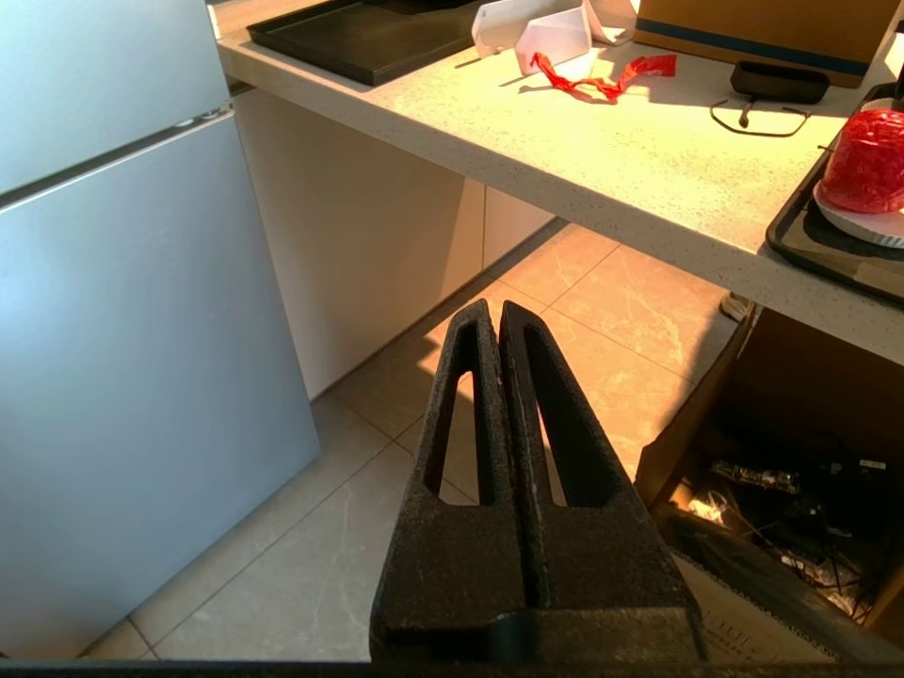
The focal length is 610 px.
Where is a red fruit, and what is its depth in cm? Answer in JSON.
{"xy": [883, 163], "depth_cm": 44.6}
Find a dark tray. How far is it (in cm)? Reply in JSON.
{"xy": [369, 39], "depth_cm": 77.3}
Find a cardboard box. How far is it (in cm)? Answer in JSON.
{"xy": [821, 36], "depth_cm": 65.8}
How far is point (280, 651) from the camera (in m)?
1.05
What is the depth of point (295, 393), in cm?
114.1
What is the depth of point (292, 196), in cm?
101.1
